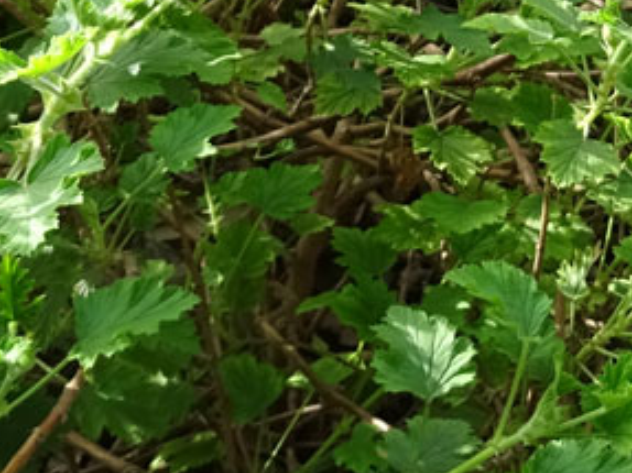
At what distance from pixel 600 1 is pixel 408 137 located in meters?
0.29

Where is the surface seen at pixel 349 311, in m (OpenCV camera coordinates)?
(0.03, 0.08, 1.72)

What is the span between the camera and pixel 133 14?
131 centimetres

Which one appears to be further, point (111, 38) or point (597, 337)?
point (597, 337)

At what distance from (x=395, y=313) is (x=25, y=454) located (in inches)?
15.8

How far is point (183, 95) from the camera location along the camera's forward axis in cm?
161

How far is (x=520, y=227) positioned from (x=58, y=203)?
2.45 feet

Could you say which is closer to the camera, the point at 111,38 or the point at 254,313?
the point at 111,38

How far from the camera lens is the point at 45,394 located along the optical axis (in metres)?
1.56

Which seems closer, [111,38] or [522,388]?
[111,38]

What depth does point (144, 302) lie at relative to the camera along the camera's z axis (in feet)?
4.33

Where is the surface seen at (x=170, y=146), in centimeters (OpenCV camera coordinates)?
(-14, -9, 144)

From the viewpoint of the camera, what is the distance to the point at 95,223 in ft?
4.87

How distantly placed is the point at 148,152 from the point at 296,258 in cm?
42

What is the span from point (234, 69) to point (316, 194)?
13.3 inches

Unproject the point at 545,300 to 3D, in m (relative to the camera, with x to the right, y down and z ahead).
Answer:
(0.21, 0.06, 1.52)

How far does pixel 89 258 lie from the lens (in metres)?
1.54

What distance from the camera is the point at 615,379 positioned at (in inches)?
59.0

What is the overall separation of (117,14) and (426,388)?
49 cm

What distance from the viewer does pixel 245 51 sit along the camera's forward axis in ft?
6.21

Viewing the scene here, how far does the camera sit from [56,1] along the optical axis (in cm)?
146
